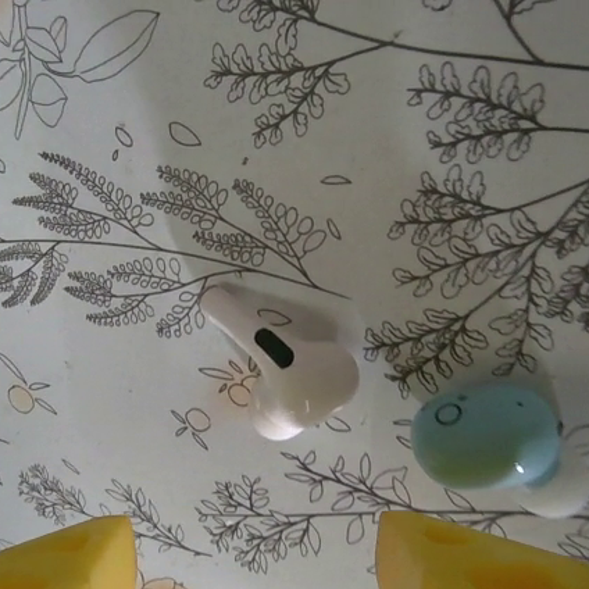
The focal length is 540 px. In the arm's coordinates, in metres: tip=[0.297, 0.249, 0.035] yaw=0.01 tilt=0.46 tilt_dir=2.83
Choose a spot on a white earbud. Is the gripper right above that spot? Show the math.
White earbud: at (285, 361)
Spot straight below the gripper: (298, 478)
Gap right in the image ~ 0.002 m
Gap up in the image ~ 0.031 m
Image right, in the arm's axes = (cos(yaw), sin(yaw)) = (cos(0.01), sin(0.01)) = (1.000, 0.010)
Image up, in the arm's axes = (-sin(yaw), cos(yaw)) = (-0.010, 1.000)
Move = gap right * image right + gap up * image up = 0.002 * (1.000, 0.010) + 0.031 * (-0.010, 1.000) = (0.002, 0.031) m
Goal = tip + move = (0.297, 0.249) + (0.002, 0.031) = (0.299, 0.280) m
Distance to move = sqrt(0.002**2 + 0.031**2) = 0.031 m
Lined up (within 0.02 m)? 0.031 >= 0.02, so no
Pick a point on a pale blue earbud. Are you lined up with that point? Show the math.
Pale blue earbud: at (488, 436)
Spot straight below the gripper: (298, 478)
Gap right in the image ~ 0.034 m
Gap up in the image ~ 0.022 m
Image right, in the arm's axes = (cos(yaw), sin(yaw)) = (cos(0.01), sin(0.01)) = (1.000, 0.010)
Image up, in the arm's axes = (-sin(yaw), cos(yaw)) = (-0.010, 1.000)
Move = gap right * image right + gap up * image up = 0.034 * (1.000, 0.010) + 0.022 * (-0.010, 1.000) = (0.034, 0.022) m
Goal = tip + move = (0.297, 0.249) + (0.034, 0.022) = (0.331, 0.271) m
Distance to move = sqrt(0.034**2 + 0.022**2) = 0.040 m
Lined up (within 0.02 m)? 0.040 >= 0.02, so no
